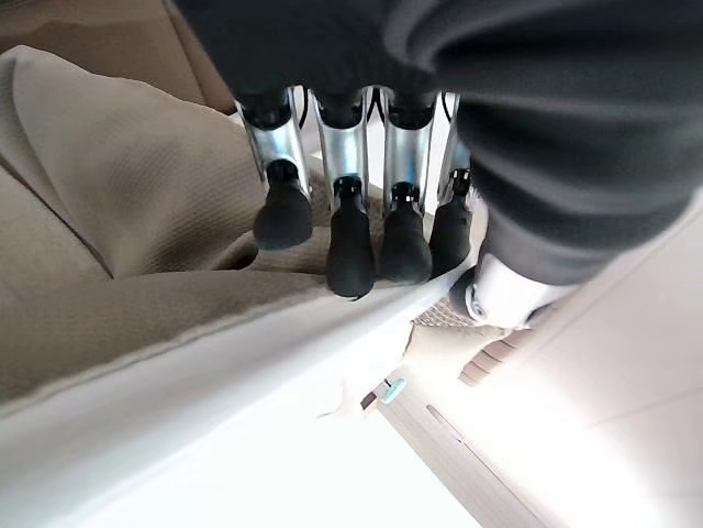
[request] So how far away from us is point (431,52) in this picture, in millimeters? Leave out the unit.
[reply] 61
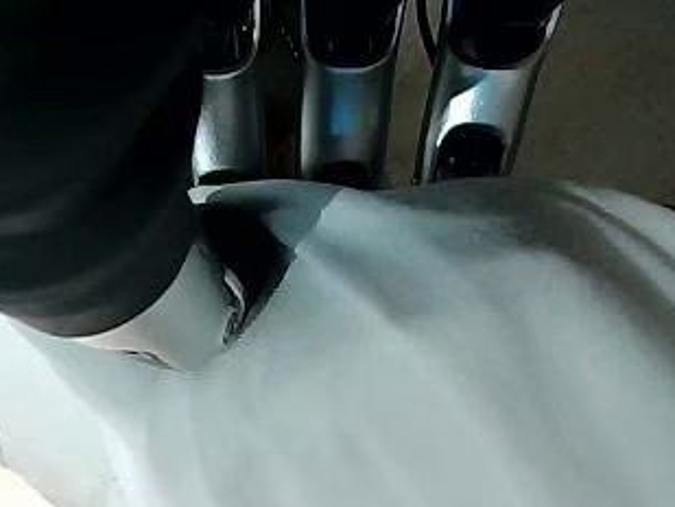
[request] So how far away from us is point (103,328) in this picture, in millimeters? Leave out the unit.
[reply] 86
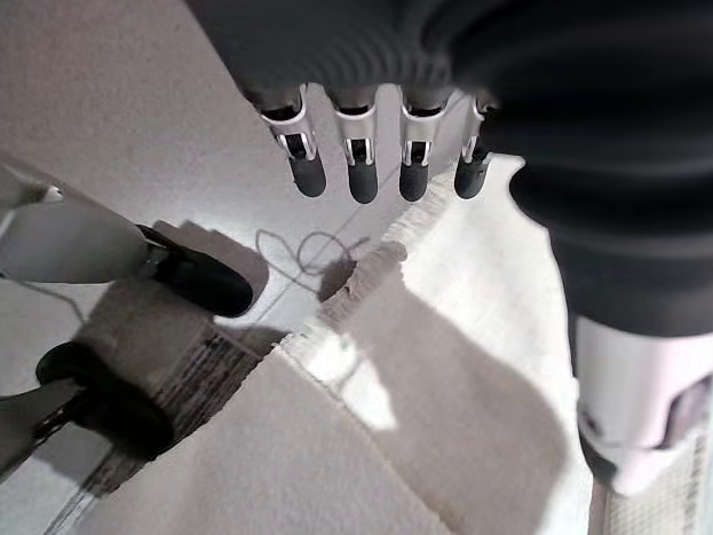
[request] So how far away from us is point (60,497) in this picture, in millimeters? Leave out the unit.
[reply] 558
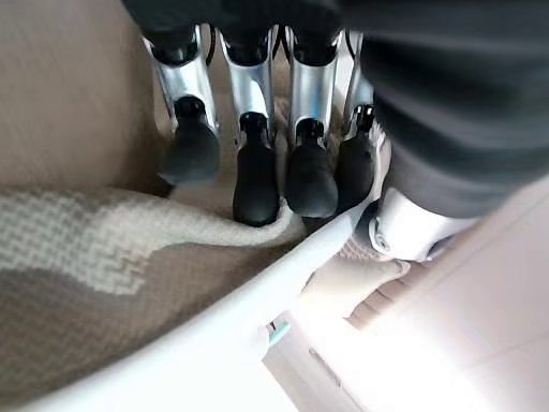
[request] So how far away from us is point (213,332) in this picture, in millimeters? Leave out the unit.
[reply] 100
